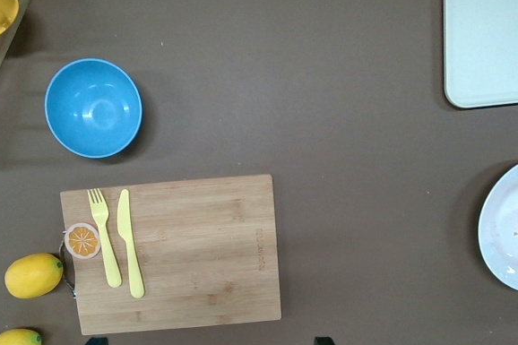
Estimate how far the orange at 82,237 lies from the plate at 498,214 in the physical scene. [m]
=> Approx. 0.663 m.
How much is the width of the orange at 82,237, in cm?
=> Approx. 5.4 cm.
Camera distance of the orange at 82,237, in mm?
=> Approx. 543 mm.
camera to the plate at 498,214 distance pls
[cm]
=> Approx. 55.2 cm.
